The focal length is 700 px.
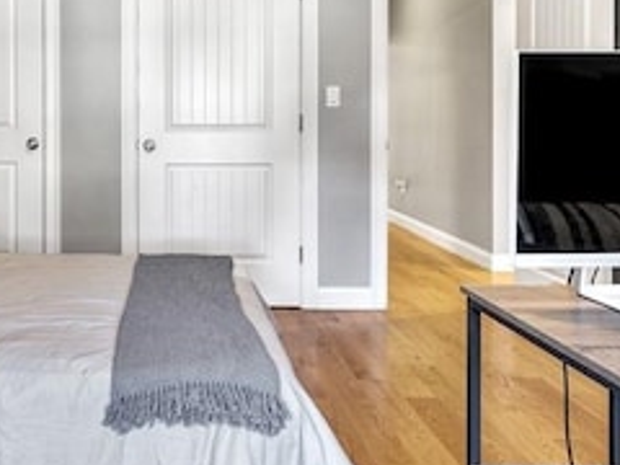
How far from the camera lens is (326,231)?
13.3ft

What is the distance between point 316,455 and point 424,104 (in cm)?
507

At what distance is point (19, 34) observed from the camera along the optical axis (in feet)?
11.6

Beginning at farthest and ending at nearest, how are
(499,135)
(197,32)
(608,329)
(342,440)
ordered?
(499,135)
(197,32)
(342,440)
(608,329)

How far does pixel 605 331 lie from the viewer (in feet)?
4.71

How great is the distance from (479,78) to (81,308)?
4.11m

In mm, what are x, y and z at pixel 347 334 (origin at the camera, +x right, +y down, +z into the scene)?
(141, 486, 3727)

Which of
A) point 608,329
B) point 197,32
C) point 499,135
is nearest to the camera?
point 608,329

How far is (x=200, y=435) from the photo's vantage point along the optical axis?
1.65 metres

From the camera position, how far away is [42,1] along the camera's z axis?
3533 millimetres

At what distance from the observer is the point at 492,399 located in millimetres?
3074

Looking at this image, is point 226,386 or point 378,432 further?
point 378,432

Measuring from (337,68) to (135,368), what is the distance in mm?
2641

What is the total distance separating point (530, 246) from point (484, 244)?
4085 mm

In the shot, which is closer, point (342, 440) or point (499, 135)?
point (342, 440)

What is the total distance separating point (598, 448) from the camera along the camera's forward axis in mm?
2728

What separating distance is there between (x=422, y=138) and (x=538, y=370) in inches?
135

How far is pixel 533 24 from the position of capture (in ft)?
12.8

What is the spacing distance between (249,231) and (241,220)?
72 mm

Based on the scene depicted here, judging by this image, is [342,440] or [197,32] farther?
[197,32]

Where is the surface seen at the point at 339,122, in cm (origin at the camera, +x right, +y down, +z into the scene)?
(13, -62, 397)

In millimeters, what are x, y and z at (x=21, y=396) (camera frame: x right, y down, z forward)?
(-673, 386, 1582)

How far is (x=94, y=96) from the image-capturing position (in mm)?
3678
